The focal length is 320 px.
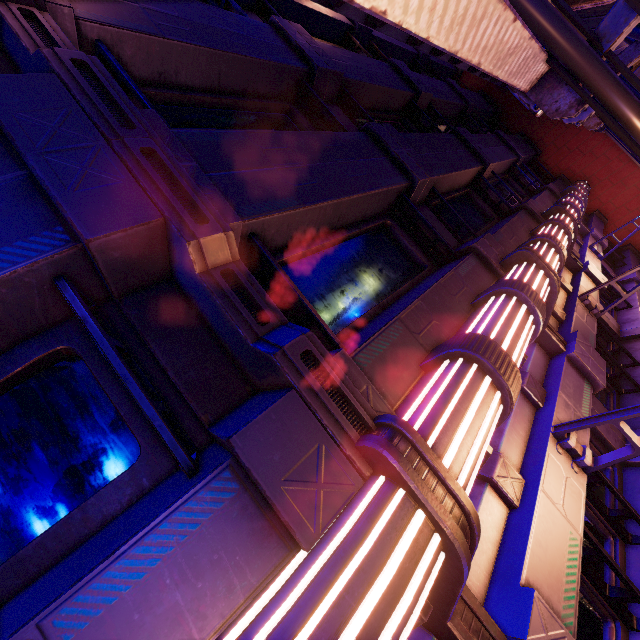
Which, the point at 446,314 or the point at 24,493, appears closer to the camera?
the point at 24,493

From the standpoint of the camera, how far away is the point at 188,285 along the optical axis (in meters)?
2.53

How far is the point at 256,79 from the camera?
552 cm

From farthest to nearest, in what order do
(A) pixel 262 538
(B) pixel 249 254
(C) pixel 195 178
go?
(B) pixel 249 254, (C) pixel 195 178, (A) pixel 262 538

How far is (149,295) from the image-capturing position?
2553mm

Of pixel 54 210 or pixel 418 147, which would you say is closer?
pixel 54 210

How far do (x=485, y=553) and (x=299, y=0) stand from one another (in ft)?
39.4

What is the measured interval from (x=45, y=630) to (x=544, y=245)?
26.3 ft

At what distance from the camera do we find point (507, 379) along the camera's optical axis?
296 cm

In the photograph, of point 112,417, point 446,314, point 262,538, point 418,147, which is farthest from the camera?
point 418,147

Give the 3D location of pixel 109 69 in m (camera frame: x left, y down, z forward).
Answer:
(2.62, -3.11, 3.98)

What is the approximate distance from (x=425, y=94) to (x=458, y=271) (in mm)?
7879

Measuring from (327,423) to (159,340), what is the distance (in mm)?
1417

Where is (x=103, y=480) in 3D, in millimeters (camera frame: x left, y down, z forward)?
(1578, 1170, 2332)

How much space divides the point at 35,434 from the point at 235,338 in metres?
1.61

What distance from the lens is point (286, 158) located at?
419cm

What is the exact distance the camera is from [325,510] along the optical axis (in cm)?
186

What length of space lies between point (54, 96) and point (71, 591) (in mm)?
3163

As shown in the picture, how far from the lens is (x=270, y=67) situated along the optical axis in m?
5.57

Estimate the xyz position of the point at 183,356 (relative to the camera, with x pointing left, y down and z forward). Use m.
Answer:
(1.05, 0.28, 2.45)

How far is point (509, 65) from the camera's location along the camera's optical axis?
1604 mm

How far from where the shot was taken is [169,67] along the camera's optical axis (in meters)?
4.44

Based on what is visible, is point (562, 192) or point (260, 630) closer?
point (260, 630)
